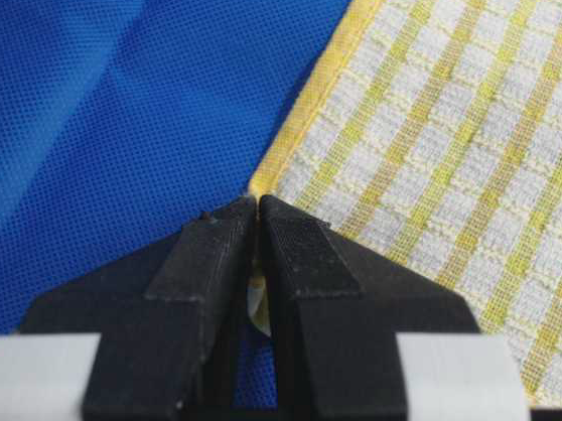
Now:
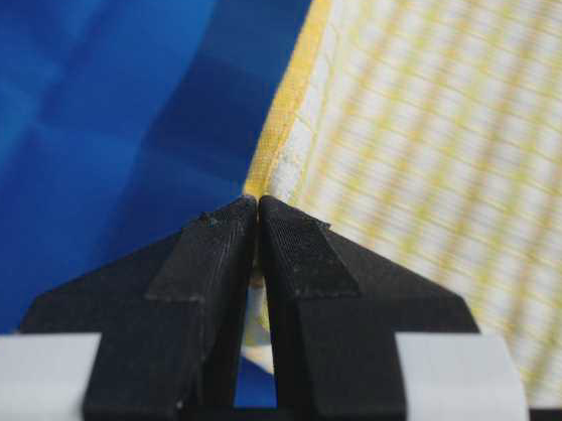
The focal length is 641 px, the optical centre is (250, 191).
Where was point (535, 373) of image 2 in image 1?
out of view
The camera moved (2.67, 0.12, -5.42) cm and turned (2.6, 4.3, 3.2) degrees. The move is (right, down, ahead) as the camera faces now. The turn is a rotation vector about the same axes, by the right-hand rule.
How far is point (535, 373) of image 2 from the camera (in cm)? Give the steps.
Match in image 1: out of view, so can't triangulate
Depth by eye ≈ 19.6 cm
